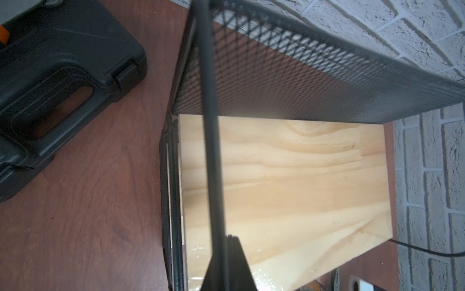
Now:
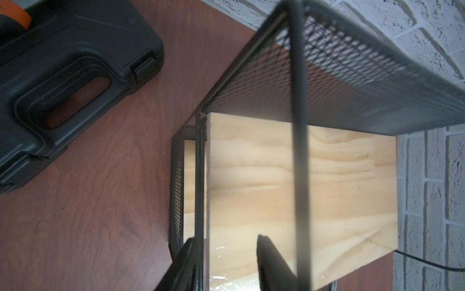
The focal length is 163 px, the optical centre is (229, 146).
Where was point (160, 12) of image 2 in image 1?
[143, 20]
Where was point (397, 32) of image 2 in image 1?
[380, 24]
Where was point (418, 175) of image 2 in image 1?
[416, 166]
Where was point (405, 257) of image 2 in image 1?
[410, 250]
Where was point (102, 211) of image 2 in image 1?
[92, 219]
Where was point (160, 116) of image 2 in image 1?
[147, 122]
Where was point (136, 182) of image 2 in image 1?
[126, 188]
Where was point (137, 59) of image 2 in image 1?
[118, 66]
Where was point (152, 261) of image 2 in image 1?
[146, 267]
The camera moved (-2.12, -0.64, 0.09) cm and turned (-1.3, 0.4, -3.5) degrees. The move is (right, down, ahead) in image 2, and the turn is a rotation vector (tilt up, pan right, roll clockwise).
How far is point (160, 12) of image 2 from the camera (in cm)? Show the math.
In image 1: (143, 20)
Lens distortion: small, but non-square pixels can throw off triangulation
Depth ≈ 27.4 cm
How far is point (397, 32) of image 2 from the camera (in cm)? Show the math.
In image 1: (380, 24)
Lens distortion: small, but non-square pixels can throw off triangulation
Depth ≈ 36.6 cm
